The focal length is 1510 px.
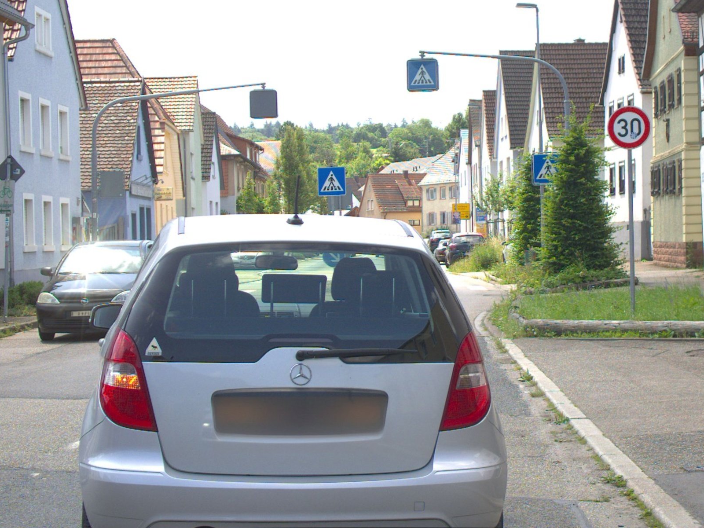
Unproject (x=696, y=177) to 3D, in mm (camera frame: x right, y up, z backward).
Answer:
(10031, 2511, -43743)

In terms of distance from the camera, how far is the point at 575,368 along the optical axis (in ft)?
53.9

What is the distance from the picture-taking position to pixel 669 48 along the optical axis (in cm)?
5015

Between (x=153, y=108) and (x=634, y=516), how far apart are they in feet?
154

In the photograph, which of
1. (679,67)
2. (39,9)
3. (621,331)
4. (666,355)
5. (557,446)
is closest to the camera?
(557,446)

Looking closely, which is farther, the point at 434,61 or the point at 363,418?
the point at 434,61

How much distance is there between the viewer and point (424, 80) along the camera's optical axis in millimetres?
39400

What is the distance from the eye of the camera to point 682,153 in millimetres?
46503

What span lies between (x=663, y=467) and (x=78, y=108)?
34336 millimetres

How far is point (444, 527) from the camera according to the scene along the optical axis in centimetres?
587

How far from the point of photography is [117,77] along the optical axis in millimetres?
53125

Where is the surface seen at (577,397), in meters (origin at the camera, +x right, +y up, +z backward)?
(2.05, -1.21, -13.71)

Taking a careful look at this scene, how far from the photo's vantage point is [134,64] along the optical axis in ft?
198

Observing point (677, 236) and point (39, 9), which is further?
point (677, 236)

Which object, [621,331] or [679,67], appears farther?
[679,67]

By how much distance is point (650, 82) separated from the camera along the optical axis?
55760mm

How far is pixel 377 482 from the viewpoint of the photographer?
5.83 m

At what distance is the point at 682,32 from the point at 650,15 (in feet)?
32.5

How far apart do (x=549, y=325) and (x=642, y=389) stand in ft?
22.0

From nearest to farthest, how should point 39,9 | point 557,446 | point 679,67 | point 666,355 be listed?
point 557,446 → point 666,355 → point 39,9 → point 679,67

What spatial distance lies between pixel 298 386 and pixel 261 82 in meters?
39.6

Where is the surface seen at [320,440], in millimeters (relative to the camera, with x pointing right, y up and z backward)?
(-122, -677, -5833)

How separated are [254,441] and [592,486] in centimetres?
385
